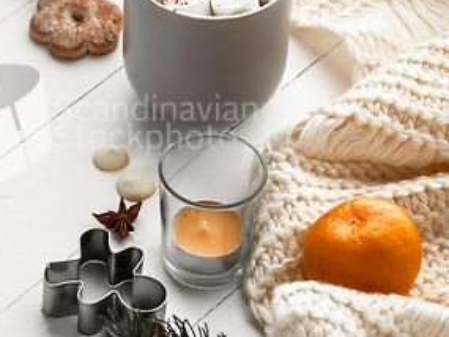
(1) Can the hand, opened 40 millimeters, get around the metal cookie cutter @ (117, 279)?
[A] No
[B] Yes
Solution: [A]
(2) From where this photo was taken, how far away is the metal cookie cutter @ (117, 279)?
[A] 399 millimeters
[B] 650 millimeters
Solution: [B]
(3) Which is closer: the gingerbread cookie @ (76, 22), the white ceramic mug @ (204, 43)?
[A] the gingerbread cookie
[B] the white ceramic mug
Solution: [B]
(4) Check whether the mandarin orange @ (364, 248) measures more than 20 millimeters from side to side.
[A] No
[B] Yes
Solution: [B]
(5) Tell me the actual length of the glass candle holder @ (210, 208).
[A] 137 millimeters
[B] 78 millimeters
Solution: [B]
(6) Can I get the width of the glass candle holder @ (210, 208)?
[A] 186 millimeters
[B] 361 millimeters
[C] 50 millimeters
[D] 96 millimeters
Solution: [C]
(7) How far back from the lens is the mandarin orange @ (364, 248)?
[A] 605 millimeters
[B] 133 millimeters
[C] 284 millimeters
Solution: [A]
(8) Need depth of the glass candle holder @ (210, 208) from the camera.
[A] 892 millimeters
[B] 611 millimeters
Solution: [B]
